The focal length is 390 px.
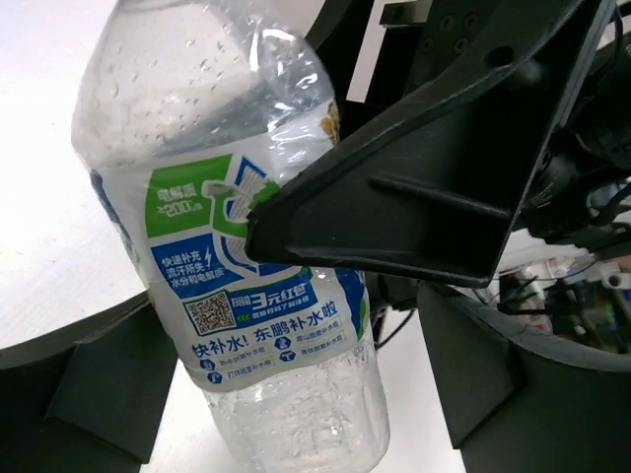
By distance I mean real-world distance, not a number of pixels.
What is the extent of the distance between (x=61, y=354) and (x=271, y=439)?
3.32 inches

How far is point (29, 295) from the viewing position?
323 millimetres

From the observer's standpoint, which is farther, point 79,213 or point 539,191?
point 79,213

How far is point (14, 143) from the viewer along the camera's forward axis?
13.87 inches

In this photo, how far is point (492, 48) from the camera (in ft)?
0.34

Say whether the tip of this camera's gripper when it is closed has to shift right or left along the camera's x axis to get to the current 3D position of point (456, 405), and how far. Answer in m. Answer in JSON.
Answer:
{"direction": "right", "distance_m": 0.046}

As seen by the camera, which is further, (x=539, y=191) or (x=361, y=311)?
(x=539, y=191)

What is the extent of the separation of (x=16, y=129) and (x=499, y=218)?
425 mm

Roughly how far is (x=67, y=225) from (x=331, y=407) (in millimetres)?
340

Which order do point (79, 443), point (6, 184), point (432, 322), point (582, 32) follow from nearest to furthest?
point (79, 443), point (582, 32), point (432, 322), point (6, 184)

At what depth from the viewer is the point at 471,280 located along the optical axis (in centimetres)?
12.0

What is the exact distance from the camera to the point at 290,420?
13.6cm

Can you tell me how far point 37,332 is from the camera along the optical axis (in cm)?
31.9

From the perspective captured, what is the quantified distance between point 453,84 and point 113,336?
108 millimetres

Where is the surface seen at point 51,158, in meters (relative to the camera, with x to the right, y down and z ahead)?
(-0.260, -0.082, 0.372)

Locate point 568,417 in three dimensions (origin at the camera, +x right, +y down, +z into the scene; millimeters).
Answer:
(40, 28, 61)

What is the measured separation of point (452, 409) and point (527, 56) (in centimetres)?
10.1

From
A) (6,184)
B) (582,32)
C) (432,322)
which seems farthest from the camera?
(6,184)

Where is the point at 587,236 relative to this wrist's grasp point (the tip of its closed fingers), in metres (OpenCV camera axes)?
(0.174, -0.020, 0.089)

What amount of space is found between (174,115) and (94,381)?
63 mm

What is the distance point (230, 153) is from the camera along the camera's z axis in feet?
0.28

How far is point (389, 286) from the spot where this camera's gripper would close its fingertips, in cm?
43.6

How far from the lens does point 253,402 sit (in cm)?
12.8

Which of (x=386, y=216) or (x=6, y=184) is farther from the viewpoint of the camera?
(x=6, y=184)

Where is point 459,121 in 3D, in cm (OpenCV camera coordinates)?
(3.9, -3.3, 10.7)

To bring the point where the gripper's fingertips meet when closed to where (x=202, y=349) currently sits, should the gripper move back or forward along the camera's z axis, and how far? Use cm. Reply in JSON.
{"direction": "back", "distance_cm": 4.4}

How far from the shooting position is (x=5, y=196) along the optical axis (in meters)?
0.33
